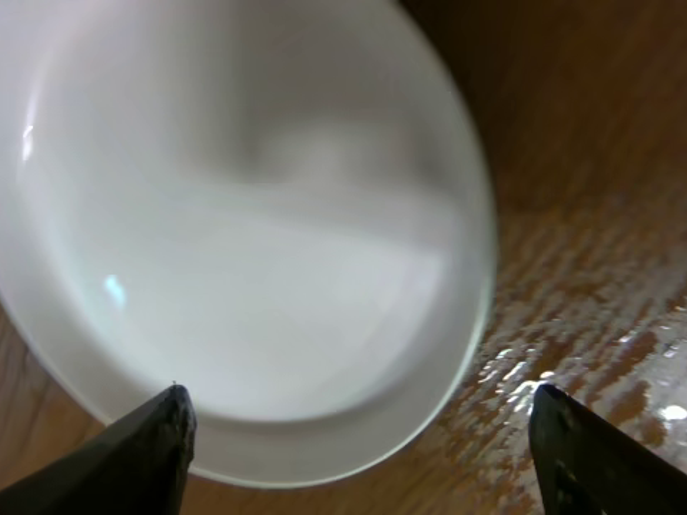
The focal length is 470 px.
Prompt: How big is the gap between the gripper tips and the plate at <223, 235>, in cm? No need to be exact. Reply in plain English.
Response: approx 10 centimetres

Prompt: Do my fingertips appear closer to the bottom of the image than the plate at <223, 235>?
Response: yes

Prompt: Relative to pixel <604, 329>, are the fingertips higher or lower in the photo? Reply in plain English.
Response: The fingertips are lower in the photo.

